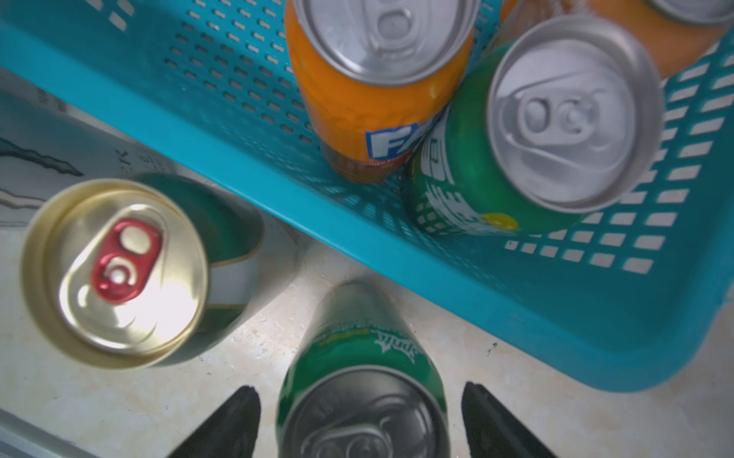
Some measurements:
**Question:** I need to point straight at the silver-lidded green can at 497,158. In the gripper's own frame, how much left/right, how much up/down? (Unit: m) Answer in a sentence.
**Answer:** The alignment correction needed for the silver-lidded green can at 497,158 in the tool frame is 0.039m to the right and 0.075m up.

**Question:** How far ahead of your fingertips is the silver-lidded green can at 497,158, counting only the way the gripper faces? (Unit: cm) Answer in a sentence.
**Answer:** The approach-axis offset between the TCP and the silver-lidded green can at 497,158 is 1.5cm.

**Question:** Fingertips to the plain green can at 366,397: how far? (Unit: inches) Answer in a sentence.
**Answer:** The distance separating the plain green can at 366,397 from the fingertips is 0.5in.

